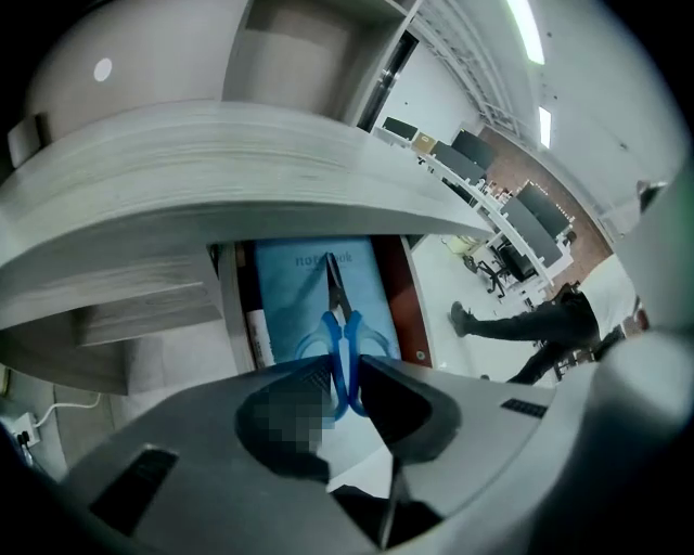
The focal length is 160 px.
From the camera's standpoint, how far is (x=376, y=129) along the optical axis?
2427mm

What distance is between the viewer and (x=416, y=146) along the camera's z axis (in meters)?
1.907

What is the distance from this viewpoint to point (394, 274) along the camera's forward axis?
207 mm

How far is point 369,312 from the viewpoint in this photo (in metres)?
0.188

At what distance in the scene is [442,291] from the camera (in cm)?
140.0

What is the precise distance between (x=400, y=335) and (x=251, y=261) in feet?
0.650

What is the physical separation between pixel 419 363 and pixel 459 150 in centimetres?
267.1

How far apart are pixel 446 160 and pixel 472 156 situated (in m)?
0.348

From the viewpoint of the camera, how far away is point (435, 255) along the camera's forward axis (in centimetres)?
171.8

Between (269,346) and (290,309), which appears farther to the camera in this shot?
(290,309)

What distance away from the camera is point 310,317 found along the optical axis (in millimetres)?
154

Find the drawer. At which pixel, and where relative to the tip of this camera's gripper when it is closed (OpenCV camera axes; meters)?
(418,312), offset (0.081, -0.010, 0.077)

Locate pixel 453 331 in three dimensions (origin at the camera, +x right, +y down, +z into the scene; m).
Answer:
(0.899, 0.449, 1.169)

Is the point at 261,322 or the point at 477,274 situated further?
the point at 477,274

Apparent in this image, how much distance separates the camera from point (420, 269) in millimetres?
1445

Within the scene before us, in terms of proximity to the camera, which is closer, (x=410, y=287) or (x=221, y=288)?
(x=221, y=288)

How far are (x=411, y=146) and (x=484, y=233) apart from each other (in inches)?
109.72

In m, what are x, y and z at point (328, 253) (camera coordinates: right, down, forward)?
(-0.019, -0.026, 0.178)

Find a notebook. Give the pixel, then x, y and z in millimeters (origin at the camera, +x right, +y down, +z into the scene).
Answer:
[305,283], at (-40, 6, 160)

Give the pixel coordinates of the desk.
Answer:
[216,153]
